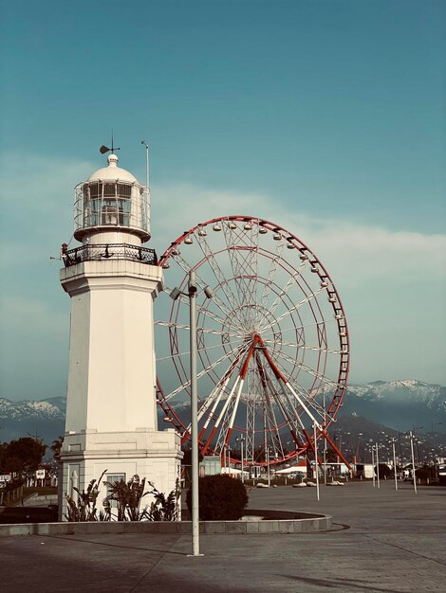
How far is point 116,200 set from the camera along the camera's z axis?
32.9 meters

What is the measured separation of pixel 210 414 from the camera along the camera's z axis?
57.0 meters

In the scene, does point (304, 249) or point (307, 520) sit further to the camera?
point (304, 249)

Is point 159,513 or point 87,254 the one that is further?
point 87,254

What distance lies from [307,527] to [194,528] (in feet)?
25.5

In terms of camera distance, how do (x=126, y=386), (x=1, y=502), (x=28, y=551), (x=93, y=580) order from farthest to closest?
(x=1, y=502) > (x=126, y=386) > (x=28, y=551) > (x=93, y=580)

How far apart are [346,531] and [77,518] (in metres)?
9.04

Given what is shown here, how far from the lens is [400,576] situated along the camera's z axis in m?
13.4

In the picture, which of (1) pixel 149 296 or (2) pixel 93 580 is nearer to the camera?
(2) pixel 93 580

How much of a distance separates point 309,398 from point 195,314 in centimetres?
4307

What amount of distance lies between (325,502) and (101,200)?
2451 centimetres

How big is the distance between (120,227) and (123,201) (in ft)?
4.39

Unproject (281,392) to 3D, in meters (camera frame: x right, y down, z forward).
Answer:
(4.52, 7.45, 61.34)

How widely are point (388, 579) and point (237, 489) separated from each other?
14.2 m

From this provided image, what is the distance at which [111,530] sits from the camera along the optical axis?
24.1 meters

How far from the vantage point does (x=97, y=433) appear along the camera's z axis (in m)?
29.8

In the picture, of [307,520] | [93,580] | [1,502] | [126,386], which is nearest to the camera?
[93,580]

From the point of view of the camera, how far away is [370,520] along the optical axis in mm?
29891

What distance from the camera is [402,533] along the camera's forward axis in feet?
75.0

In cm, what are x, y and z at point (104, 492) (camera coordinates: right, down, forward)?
(-436, 723, 2923)

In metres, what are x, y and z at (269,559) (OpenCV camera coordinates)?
(0.96, 5.38, 16.20)

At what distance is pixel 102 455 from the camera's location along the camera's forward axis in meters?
29.4

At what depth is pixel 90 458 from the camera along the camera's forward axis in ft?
96.6
